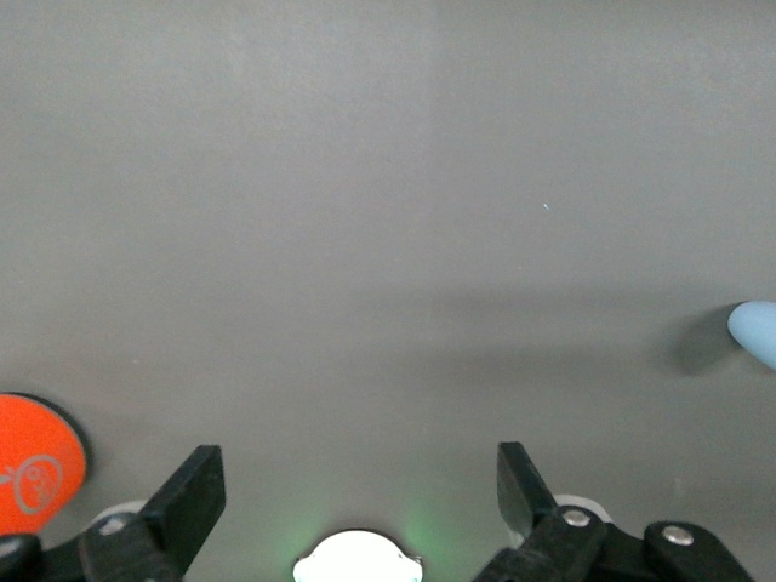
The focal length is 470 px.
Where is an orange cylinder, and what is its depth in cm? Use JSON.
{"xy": [44, 460], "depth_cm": 55.3}
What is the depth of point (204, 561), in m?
0.687
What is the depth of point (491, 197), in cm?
54.3
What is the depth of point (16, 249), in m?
0.559
